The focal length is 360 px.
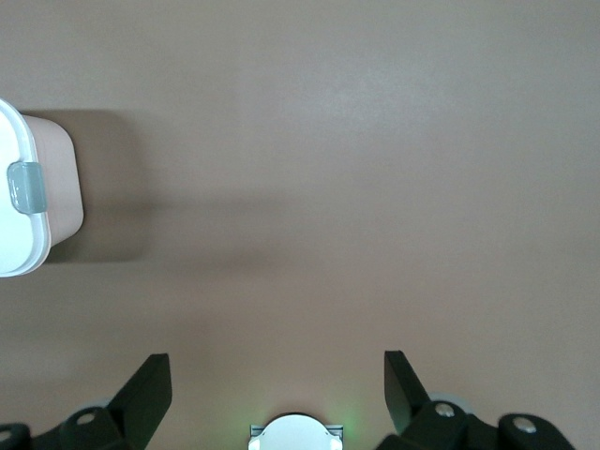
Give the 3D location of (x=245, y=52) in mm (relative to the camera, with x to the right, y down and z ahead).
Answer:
(-89, -273, 564)

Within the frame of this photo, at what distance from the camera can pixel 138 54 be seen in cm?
56.3

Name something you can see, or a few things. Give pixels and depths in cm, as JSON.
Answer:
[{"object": "pale pink wall", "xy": [56, 179], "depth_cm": 52.3}]

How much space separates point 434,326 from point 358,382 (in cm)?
18.3

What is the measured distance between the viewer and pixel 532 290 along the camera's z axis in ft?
2.166

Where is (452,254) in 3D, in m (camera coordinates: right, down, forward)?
(0.267, 0.050, 0.643)

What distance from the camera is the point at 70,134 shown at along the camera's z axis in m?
0.589

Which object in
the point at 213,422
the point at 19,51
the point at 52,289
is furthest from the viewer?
the point at 213,422

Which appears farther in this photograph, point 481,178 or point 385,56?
point 481,178

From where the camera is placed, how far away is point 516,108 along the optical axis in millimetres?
587

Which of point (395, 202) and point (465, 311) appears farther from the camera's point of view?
point (465, 311)

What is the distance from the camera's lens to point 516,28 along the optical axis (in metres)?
0.560

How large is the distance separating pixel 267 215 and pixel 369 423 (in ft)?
1.541

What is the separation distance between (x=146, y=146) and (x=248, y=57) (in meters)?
0.220

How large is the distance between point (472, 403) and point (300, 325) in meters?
0.383

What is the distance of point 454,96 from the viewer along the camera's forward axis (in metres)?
0.582

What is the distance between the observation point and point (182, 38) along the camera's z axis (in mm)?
559

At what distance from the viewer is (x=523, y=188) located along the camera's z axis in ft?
2.025
